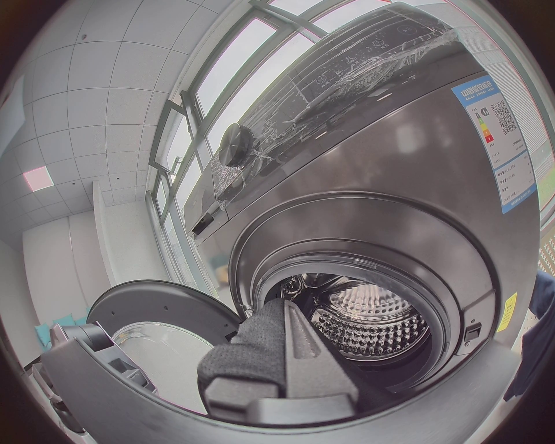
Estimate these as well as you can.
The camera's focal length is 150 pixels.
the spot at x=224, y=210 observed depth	24 cm
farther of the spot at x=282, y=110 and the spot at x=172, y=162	the spot at x=172, y=162
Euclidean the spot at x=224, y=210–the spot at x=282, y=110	17 cm
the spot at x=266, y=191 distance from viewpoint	18 cm
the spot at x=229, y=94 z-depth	118 cm
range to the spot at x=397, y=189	10 cm
